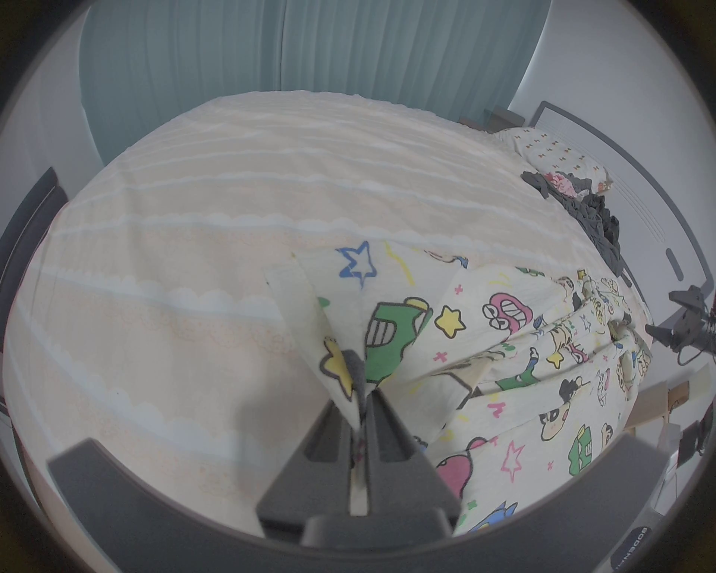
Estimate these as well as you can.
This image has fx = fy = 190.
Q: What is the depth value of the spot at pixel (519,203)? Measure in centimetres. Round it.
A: It's roughly 28 cm from the lens.
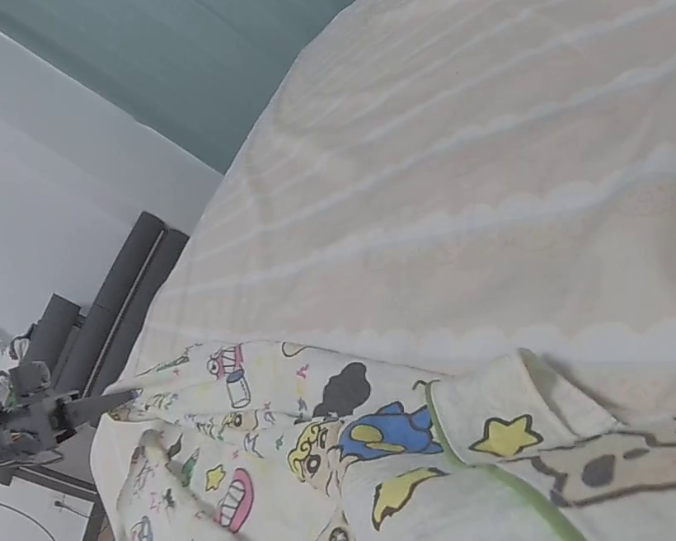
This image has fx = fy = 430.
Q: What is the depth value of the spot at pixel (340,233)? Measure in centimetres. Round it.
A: It's roughly 36 cm from the lens.
